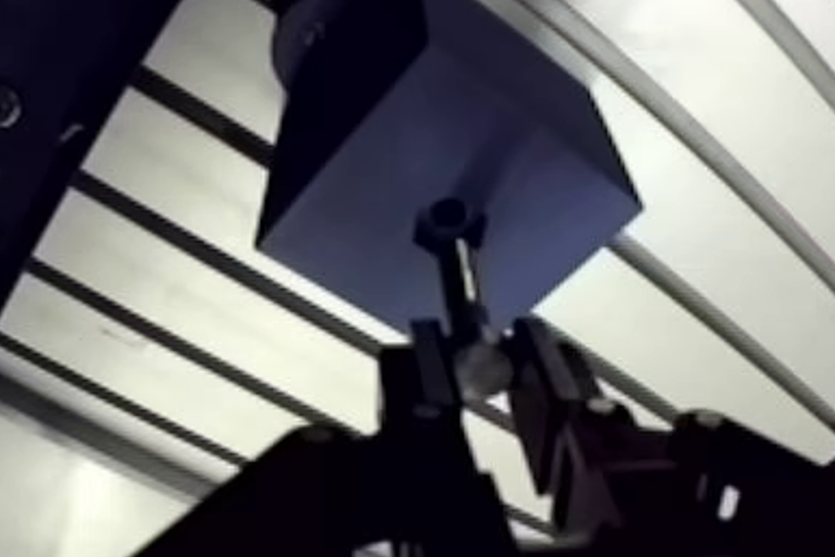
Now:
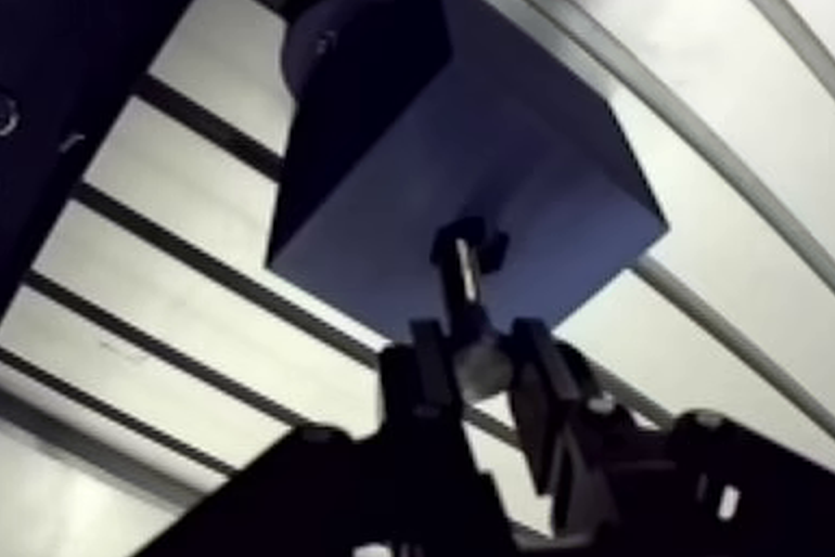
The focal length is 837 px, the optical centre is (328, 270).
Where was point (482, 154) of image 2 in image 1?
[460, 138]
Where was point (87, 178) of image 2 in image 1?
[86, 167]
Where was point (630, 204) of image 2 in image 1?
[605, 185]
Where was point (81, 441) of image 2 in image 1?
[85, 427]
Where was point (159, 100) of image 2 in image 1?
[154, 91]
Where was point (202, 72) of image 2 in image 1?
[195, 64]
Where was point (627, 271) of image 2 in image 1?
[604, 250]
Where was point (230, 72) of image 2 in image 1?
[222, 64]
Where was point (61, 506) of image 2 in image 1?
[66, 491]
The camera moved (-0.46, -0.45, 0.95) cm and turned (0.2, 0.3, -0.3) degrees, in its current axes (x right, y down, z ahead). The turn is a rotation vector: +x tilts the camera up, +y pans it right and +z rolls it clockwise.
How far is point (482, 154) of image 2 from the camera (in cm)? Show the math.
Match in image 1: (460, 138)
Lens distortion: small
Without the rotation = (460, 138) rotated by (-0.2, -0.3, 0.3) degrees = (456, 142)
Parallax in x = 456 - 482 = -26 px
Pixels from centre = 456 - 328 = 128 px
Depth = (focal length * move right - pixels from centre * move ahead) / parallax = (837 * (-0.46) - 128 * 0.95) / (-26) = (-385.02 - 121.6) / (-26) = -506.62 / (-26) = 19.5 cm
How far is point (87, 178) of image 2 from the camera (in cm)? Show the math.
Match in image 1: (86, 167)
Lens distortion: too large to triangulate
Depth by eye: about 28.2 cm
